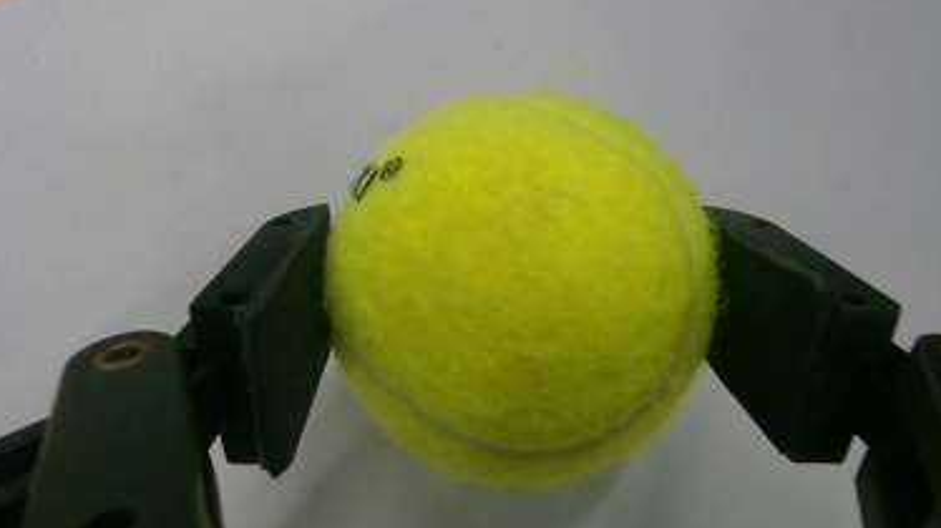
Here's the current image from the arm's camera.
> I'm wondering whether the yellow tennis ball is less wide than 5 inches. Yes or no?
Yes
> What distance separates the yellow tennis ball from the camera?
3.2 inches
